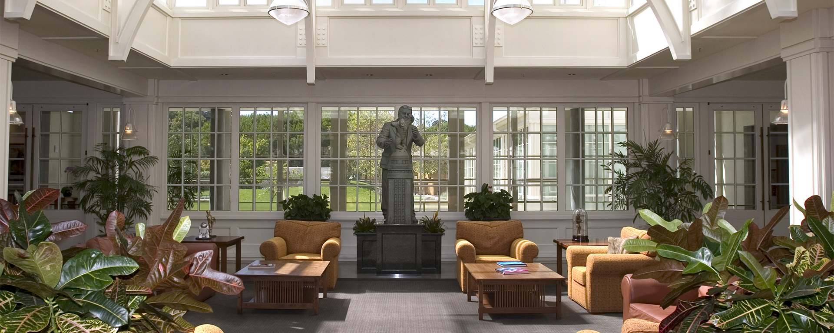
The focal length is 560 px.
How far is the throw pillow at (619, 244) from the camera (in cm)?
576.2
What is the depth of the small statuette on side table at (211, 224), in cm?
728.1
